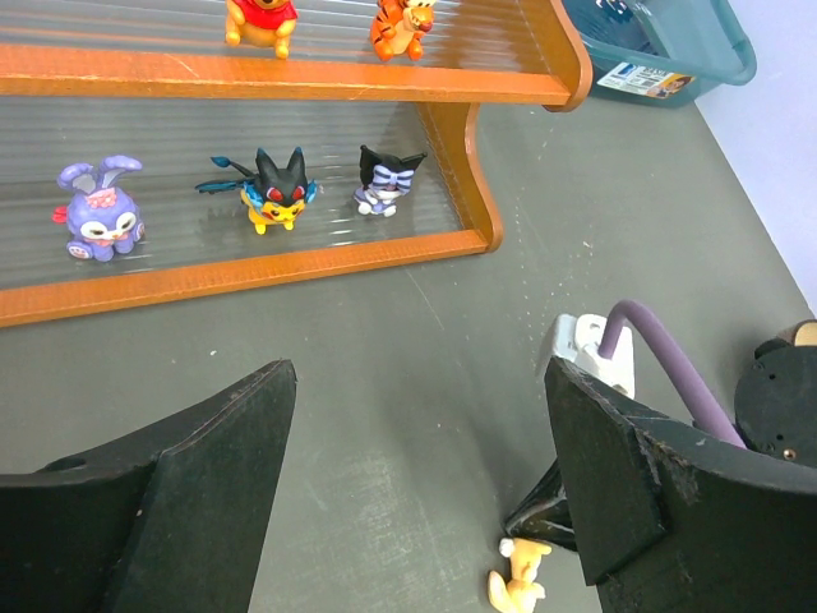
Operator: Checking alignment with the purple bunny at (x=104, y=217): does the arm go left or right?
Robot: left
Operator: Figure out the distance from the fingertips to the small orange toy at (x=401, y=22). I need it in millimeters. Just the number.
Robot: 198
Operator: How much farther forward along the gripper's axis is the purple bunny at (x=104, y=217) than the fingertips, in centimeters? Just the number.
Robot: 13.0
